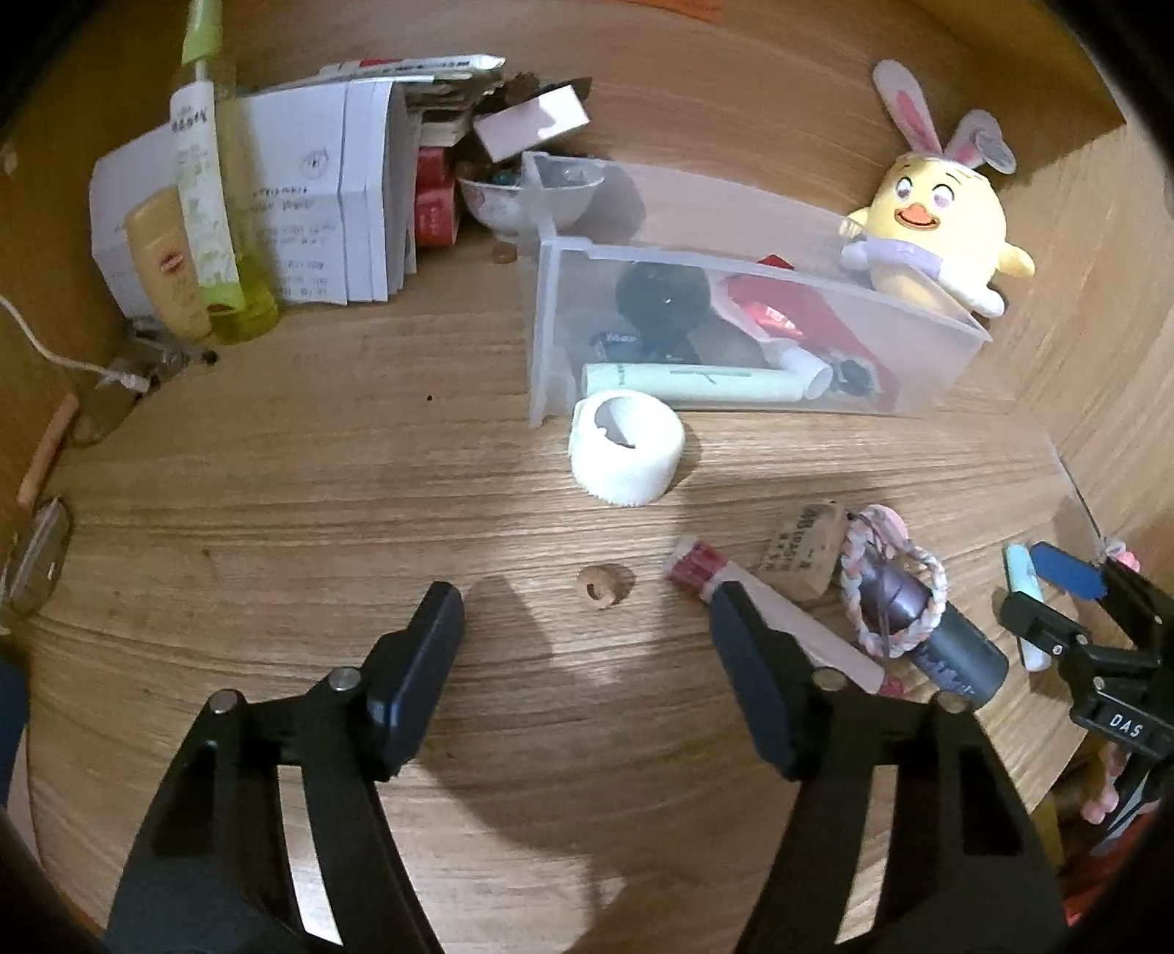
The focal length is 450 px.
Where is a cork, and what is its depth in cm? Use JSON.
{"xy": [804, 551], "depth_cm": 13.4}
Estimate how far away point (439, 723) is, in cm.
10.5
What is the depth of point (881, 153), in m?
0.310
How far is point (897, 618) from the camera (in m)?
0.121
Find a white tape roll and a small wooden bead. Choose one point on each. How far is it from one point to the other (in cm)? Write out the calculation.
White tape roll: pixel (626, 458), depth ≈ 14.4 cm
Small wooden bead: pixel (600, 584), depth ≈ 13.2 cm
Gap in the image plane ≈ 3.9 cm
Depth gap = 14.4 − 13.2 = 1.2 cm
Straight-line distance = √(gap in the image plane² + depth gap²) = √(3.9² + 1.2²) = 4.1 cm
